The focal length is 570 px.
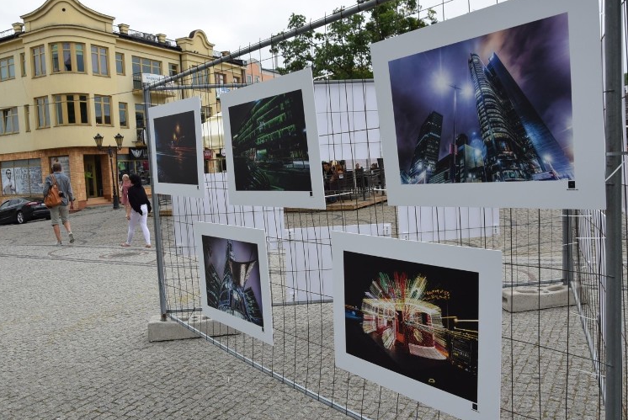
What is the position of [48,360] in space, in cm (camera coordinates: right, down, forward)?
(-237, 135, 511)

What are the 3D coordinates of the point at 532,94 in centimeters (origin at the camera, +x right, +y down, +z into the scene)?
(80, -42, 212)

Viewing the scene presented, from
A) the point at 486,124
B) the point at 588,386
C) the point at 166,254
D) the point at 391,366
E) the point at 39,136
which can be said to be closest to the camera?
the point at 486,124

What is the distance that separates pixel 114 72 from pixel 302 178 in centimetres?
3696

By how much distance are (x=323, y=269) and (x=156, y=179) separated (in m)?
1.74

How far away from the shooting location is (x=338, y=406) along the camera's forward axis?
344 cm

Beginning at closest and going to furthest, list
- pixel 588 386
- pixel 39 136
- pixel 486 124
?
pixel 486 124 < pixel 588 386 < pixel 39 136

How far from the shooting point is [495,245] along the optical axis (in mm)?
8797

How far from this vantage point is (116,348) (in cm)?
537

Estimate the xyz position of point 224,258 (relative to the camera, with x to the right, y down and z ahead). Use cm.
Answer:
(-64, 35, 410)

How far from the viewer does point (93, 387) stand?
4398 millimetres

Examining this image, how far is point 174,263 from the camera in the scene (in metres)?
9.56

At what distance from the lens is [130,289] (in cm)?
806

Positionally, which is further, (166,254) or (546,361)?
(166,254)

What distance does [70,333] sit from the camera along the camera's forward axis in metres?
5.98

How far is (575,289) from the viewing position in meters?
5.58

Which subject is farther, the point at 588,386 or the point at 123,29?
the point at 123,29

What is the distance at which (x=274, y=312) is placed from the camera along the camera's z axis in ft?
20.3

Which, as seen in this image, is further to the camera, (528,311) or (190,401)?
(528,311)

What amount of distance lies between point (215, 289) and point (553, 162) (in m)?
2.84

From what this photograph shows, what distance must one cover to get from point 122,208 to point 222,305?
28532 millimetres

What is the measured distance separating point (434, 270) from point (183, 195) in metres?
2.70

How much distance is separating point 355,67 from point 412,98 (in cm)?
1941
